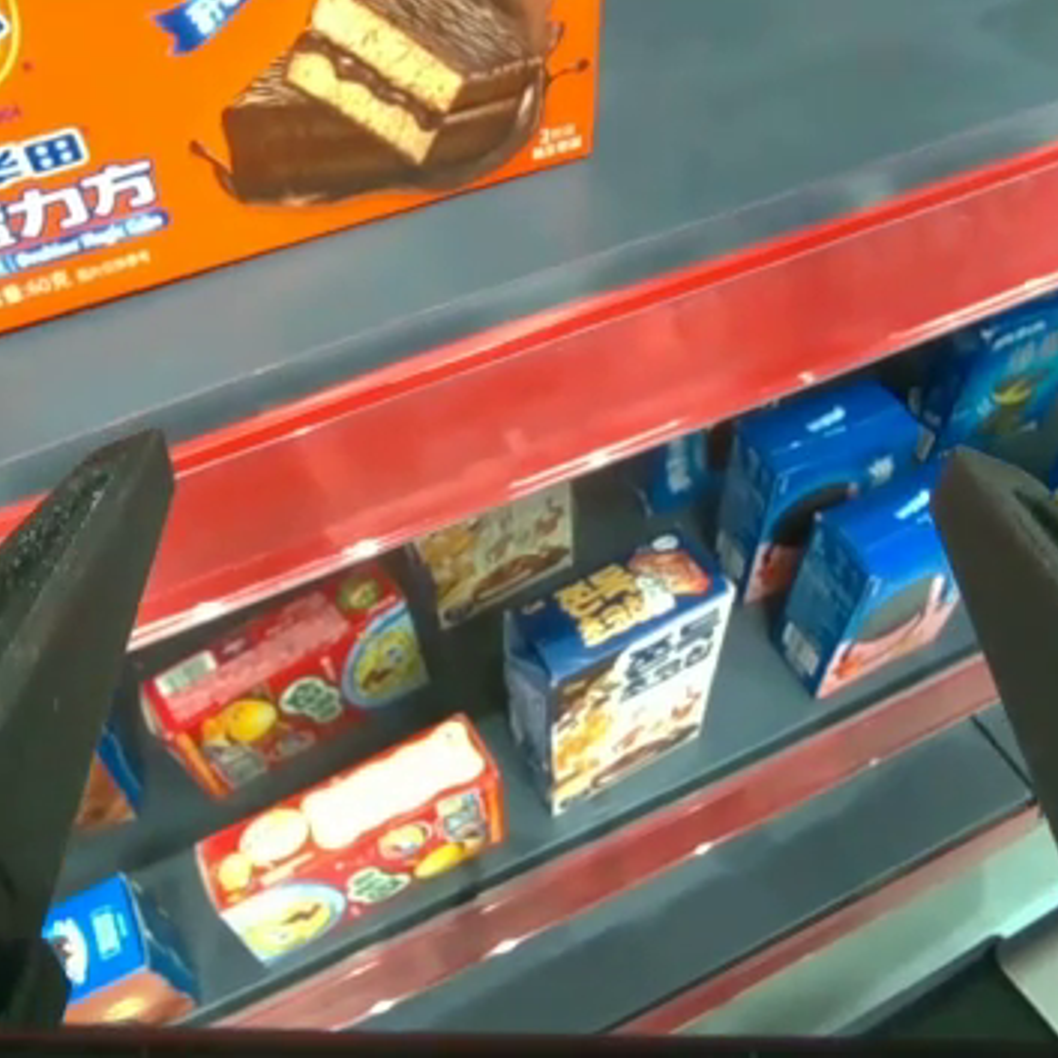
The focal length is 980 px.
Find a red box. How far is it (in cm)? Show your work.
Position in the image: (397, 819)
Opposite edges: (216, 911), (496, 774)
Span in the image = sqrt((496 - 216)**2 + (911 - 774)**2) = 312 px
True span ~ 14.0 cm
Distance = focal length * true span / span in the image = 980 * 14.0 / 312 = 44.0 cm
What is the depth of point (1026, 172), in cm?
23.8
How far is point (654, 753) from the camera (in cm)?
52.9
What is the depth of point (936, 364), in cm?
57.1
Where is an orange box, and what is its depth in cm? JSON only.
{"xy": [64, 139], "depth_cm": 19.0}
